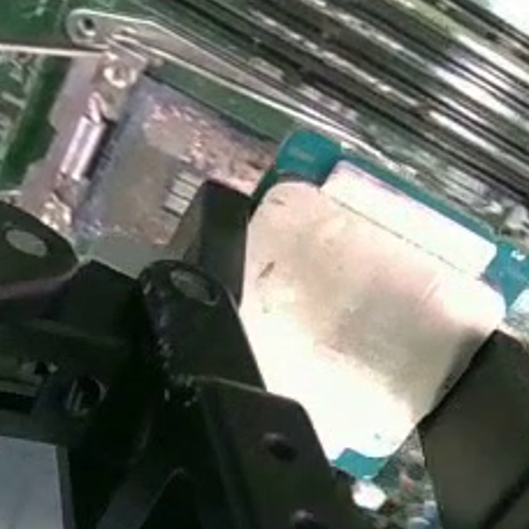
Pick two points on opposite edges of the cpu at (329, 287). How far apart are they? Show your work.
Physical size ≈ 4.2 cm
Edge pixels: (247, 230), (454, 375)
Size in the image = √((454 − 247)² + (375 − 230)²) = 253 px
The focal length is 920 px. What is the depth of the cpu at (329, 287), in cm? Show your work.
Distance = focal length × physical size ÷ size in the image = 920 × 4.2 ÷ 253 = 15.3 cm
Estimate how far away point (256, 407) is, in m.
0.093
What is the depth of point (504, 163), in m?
0.248
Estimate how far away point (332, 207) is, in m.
0.139
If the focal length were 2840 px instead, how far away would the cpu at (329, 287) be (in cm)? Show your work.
Distance = focal length × physical size ÷ size in the image = 2840 × 4.2 ÷ 253 = 47.1 cm
